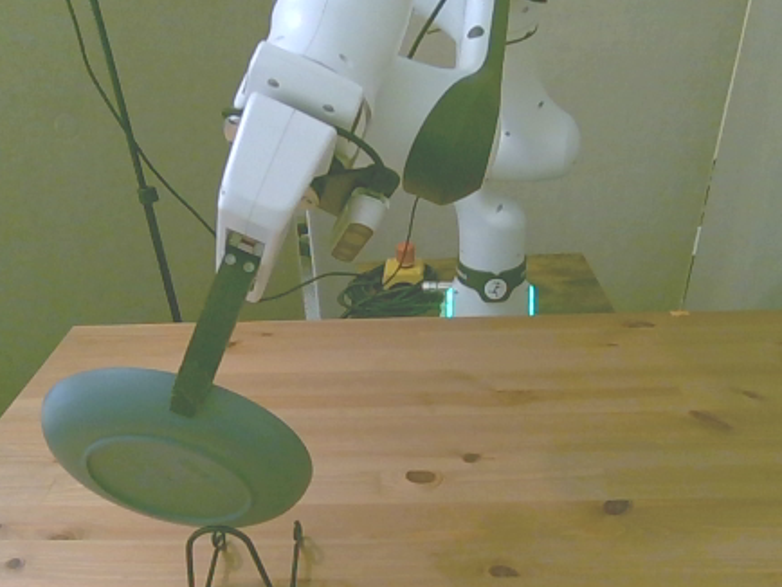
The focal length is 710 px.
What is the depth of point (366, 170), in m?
0.549
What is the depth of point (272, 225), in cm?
36.8
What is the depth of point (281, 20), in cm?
44.8
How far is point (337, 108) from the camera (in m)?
0.387
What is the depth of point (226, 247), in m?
0.422
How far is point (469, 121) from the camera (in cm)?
50.6
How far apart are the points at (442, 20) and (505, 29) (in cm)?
10.2
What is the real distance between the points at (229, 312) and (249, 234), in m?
0.048
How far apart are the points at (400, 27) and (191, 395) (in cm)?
28.0
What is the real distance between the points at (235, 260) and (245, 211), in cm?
6.8
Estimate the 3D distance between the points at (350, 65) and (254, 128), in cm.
11.5
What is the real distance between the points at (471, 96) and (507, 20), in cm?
11.7
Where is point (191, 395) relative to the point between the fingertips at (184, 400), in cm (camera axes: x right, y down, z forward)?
0.6, -0.4, -0.6
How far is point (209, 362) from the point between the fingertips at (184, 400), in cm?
2.9
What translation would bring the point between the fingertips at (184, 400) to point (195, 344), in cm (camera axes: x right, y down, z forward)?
0.9, -3.4, -0.7
